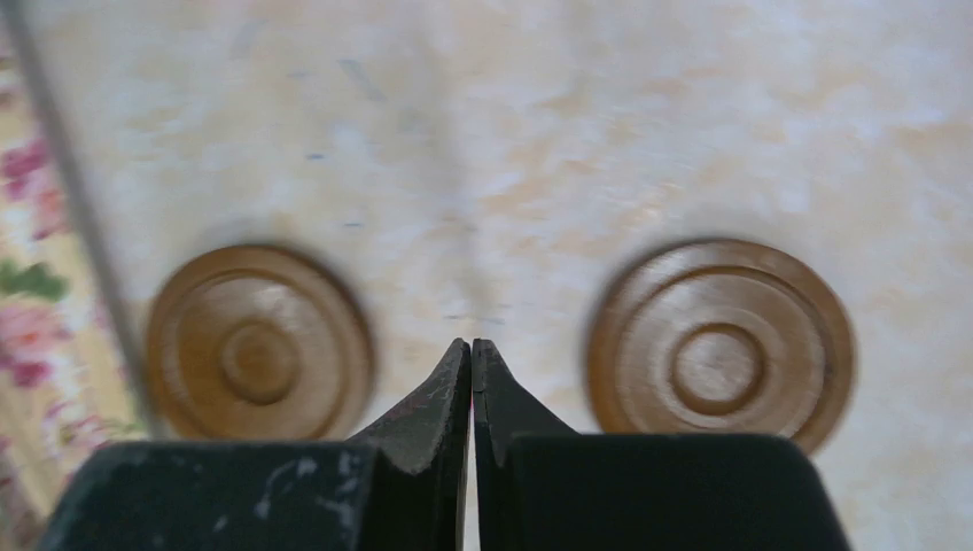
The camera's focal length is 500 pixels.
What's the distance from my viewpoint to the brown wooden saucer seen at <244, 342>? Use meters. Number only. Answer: 0.230
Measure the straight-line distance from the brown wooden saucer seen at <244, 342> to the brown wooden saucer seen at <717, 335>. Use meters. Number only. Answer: 0.211
